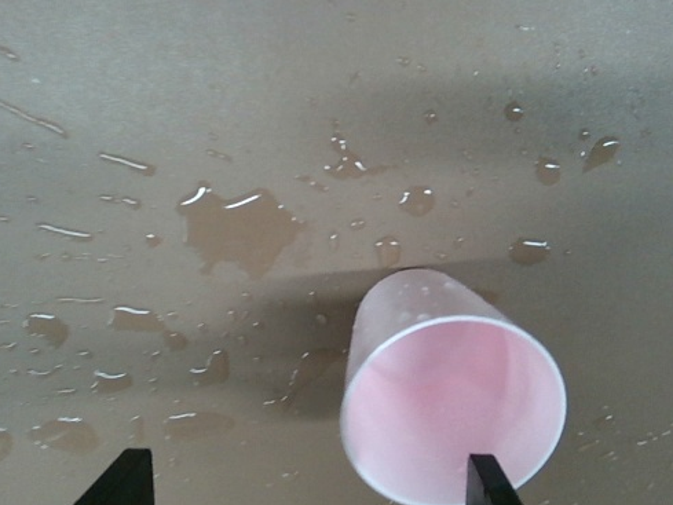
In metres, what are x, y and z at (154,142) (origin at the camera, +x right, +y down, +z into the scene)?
(-0.078, -0.047, 0.231)

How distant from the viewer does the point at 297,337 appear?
0.260 m

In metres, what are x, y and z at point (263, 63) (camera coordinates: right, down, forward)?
(-0.030, -0.077, 0.224)

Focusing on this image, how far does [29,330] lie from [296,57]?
0.179m

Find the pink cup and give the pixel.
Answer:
(453, 406)

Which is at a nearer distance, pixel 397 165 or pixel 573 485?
pixel 397 165

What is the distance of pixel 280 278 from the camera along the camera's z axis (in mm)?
250

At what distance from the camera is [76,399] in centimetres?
26.6

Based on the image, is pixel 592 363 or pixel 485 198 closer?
pixel 485 198

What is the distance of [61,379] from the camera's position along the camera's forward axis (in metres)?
0.263

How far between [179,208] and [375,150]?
0.296ft

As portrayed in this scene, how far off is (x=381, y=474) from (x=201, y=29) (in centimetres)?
18.6

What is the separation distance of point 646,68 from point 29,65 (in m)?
0.257

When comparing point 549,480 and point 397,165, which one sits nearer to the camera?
point 397,165

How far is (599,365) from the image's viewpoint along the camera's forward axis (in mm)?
268

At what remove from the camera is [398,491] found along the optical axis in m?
0.185

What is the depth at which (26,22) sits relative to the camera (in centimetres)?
21.7

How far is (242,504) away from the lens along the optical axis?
0.944 feet
